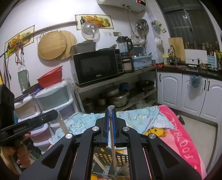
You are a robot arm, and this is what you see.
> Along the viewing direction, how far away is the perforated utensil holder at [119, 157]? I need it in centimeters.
20.8 centimetres
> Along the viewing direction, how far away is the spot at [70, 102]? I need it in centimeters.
68.1 centimetres
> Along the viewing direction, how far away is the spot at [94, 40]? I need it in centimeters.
99.6 centimetres
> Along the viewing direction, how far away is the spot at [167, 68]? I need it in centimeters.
100.2 centimetres
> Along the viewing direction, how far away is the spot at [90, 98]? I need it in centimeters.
105.6 centimetres
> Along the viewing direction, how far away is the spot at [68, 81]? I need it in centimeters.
66.1 centimetres
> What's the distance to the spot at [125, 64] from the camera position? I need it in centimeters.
88.8 centimetres
